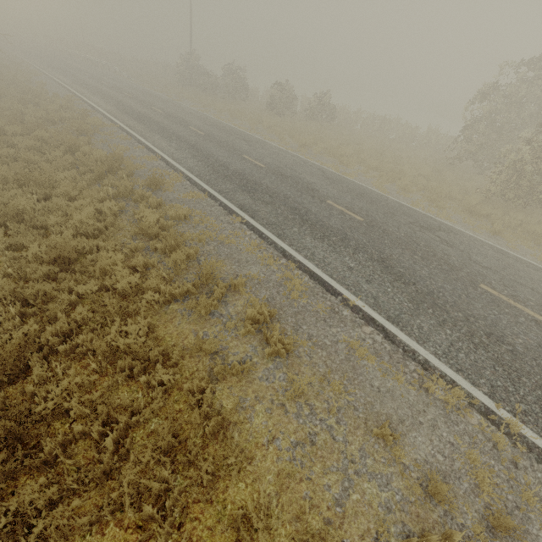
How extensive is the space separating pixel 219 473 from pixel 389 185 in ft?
48.6

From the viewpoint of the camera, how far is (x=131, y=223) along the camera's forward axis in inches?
324

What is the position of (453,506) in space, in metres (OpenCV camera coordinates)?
(2.41, 3.12, 3.59)

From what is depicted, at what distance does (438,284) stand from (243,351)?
5671 millimetres

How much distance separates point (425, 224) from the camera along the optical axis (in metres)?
10.5

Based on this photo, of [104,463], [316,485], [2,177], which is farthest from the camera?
[2,177]

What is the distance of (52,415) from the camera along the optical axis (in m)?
4.20

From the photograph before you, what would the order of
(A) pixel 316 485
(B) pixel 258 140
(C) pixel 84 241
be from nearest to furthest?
1. (A) pixel 316 485
2. (C) pixel 84 241
3. (B) pixel 258 140

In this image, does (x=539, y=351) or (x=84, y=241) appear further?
(x=84, y=241)

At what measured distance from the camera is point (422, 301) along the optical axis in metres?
6.84

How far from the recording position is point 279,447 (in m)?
4.14

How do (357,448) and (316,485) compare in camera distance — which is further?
(357,448)

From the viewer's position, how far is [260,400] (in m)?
4.64

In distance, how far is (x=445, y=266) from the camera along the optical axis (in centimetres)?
820

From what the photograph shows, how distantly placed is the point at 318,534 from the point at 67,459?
11.4 ft

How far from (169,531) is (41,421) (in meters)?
2.59

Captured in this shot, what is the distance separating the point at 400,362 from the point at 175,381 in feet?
14.5

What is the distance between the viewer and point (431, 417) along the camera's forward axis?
4762 mm

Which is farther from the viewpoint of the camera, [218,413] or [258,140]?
[258,140]
